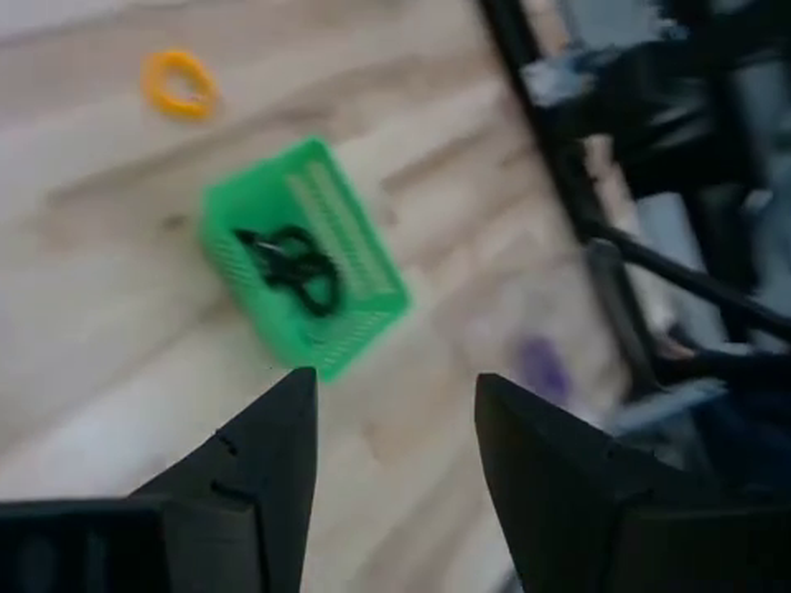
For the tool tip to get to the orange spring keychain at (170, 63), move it 16.2 cm to the left, 9.0 cm up and 37.4 cm forward.
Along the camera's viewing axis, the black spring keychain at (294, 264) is 43.6 cm out.
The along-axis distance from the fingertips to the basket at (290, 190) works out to 34.7 cm.
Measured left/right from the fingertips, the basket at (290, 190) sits 6.5 cm to the left.
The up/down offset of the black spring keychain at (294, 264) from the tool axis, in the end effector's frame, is 6.5 cm down.
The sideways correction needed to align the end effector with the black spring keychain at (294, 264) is 6.2 cm to the left.
